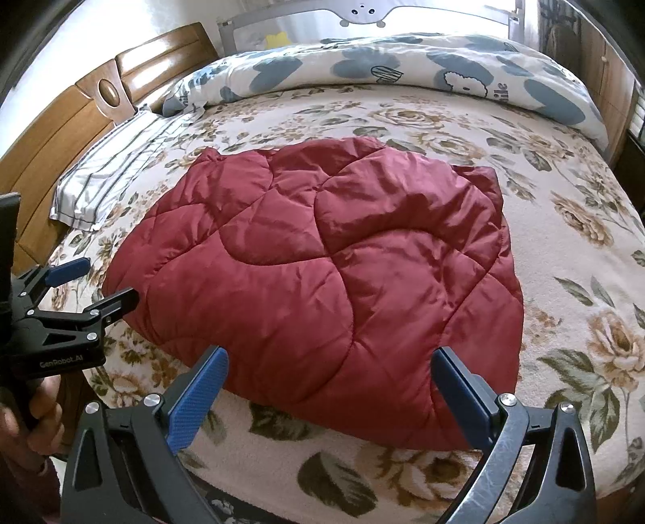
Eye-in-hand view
Point column 273, row 325 appears at a camera distance of seventeen centimetres.
Point column 337, row 489 appears at a camera distance of seventeen centimetres.
Point column 418, row 465 appears at a camera distance of seventeen centimetres.
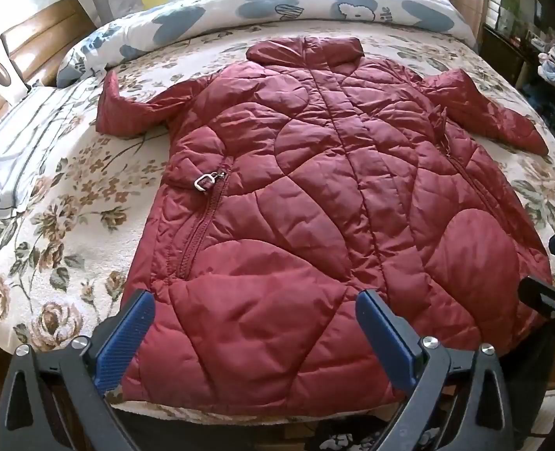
The dark red quilted puffer jacket seen at column 305, row 200 appears at a camera distance of twenty-four centimetres.
Point column 287, row 106 appears at a camera distance of thirty-two centimetres.
The floral cover seen at column 51, row 247 appears at a camera distance of twenty-eight centimetres.
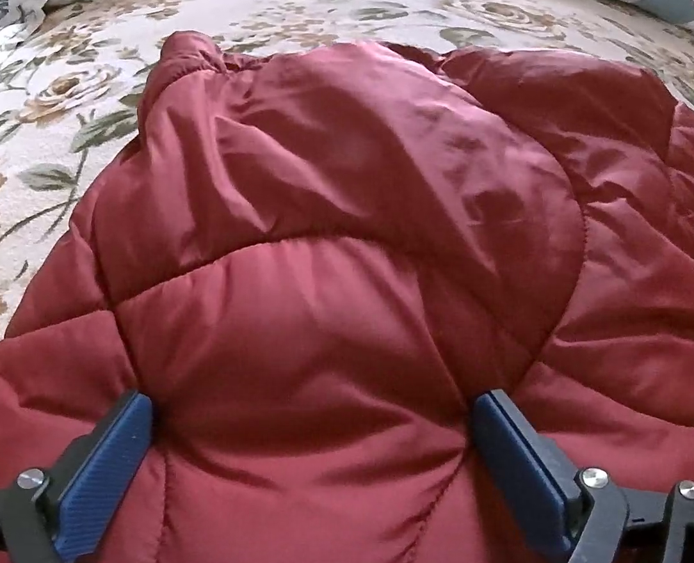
The dark red quilted jacket seen at column 363, row 183 appears at a camera distance of twelve centimetres.
Point column 529, row 62 appears at a camera distance of sixteen centimetres.
Point column 94, row 421 appears at a camera distance of nine centimetres.
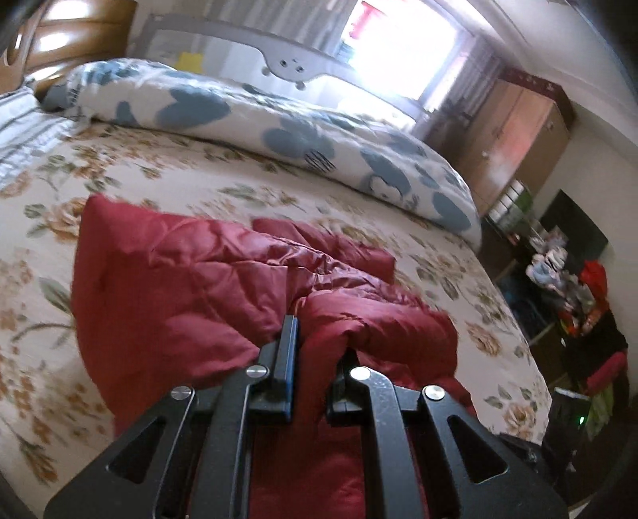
The grey bed rail seen at column 291, row 64 appears at a camera distance of one hundred three centimetres.
Point column 133, row 106 appears at a camera distance of forty-nine centimetres.
Point column 256, row 99 appears at a camera distance of sixty-eight centimetres.
